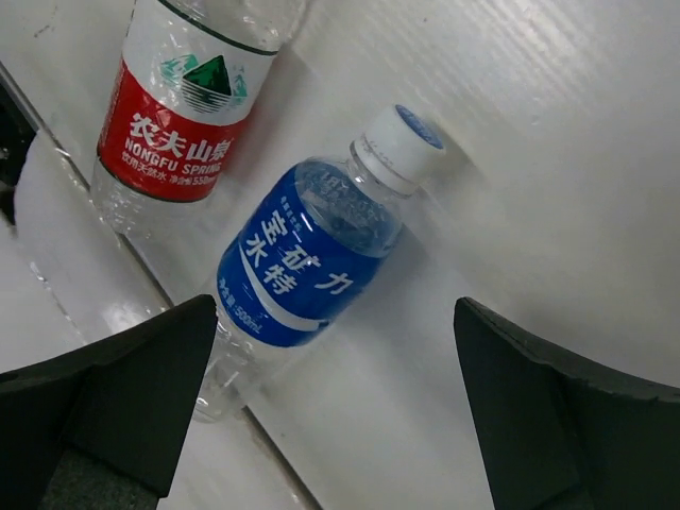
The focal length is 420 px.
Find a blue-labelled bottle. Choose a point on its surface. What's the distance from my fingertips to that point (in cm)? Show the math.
Where the fingertips would meet: at (333, 305), depth: about 14.9 cm
Blue-labelled bottle: at (320, 236), depth: about 16.3 cm
Ahead = object depth - fingertip depth = 16.3 - 14.9 = 1.4 cm
Right of the fingertips: about -0.5 cm
Down from the fingertips: about -2.5 cm
Total distance = sqrt(ahead^2 + right^2 + down^2) = sqrt(1.4^2 + (-0.5)^2 + (-2.5)^2) = 2.9 cm
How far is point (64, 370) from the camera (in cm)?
8.1
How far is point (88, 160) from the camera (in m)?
0.319
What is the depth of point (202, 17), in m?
0.176
